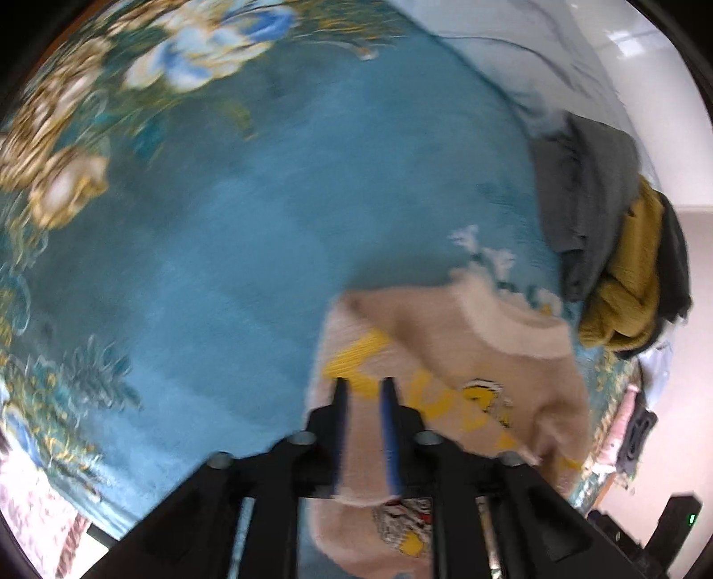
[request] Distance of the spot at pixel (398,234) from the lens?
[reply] About 9.6 inches.
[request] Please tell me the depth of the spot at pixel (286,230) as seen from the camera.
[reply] About 8.4 inches.
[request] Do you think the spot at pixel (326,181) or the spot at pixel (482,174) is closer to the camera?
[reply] The spot at pixel (326,181).
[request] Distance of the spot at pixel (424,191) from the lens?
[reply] About 9.8 inches.
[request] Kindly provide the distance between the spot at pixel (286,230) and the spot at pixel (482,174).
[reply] About 9.2 inches.
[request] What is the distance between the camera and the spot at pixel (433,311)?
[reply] About 9.2 inches.
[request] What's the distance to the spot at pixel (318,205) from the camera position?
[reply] About 8.6 inches.
